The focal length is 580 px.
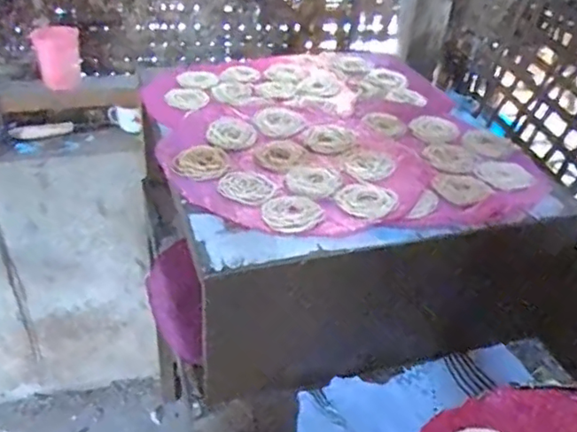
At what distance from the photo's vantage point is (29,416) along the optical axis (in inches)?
62.95

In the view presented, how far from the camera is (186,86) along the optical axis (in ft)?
3.233

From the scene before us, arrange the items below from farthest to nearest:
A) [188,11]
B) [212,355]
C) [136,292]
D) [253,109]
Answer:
[136,292]
[188,11]
[253,109]
[212,355]

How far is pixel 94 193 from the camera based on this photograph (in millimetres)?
1316

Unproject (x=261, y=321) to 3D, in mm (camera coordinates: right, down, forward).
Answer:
(-35, 133, 730)

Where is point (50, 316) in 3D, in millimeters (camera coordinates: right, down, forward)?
(-611, 259, 1465)

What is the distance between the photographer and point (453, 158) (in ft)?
2.877

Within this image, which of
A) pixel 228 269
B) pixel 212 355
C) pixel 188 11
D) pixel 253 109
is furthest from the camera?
pixel 188 11

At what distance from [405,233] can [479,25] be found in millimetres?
741

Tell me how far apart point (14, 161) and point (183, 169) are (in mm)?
584

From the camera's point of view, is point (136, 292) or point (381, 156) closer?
point (381, 156)

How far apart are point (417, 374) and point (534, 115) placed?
1.690ft

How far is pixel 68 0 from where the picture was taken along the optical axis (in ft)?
3.761

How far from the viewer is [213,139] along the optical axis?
0.863 meters

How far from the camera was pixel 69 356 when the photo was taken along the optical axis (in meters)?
1.542

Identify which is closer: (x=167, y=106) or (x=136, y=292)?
(x=167, y=106)

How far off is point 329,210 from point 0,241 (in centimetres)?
92.3

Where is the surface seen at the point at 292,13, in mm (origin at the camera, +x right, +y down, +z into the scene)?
(10, -461, 1329)

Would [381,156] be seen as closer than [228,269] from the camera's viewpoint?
No

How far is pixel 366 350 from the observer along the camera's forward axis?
2.666ft

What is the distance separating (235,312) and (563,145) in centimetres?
63.1

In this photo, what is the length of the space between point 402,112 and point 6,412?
1.339 meters

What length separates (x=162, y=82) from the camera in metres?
1.013
